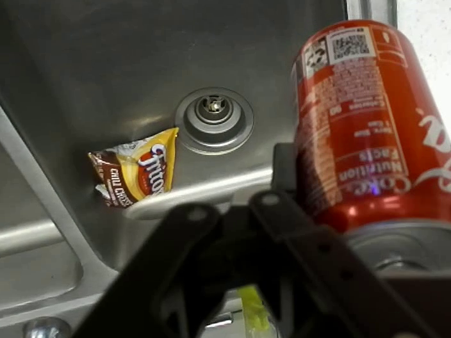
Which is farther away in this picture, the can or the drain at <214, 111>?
drain

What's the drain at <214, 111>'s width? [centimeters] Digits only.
10.6

